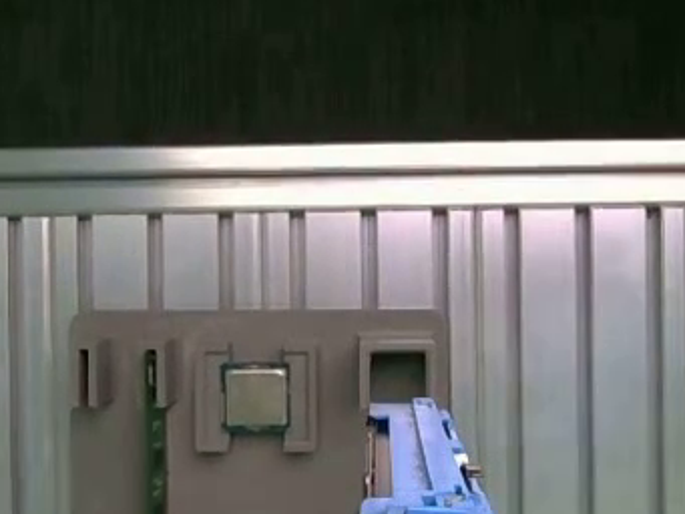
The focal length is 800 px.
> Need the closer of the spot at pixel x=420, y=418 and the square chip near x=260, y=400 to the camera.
The spot at pixel x=420, y=418, by the look of it.
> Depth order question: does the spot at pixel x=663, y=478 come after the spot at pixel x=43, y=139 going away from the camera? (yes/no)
No.
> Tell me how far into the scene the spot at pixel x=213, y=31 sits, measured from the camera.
125.9 centimeters.
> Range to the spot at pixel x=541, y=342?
It's 43.8 centimeters away.
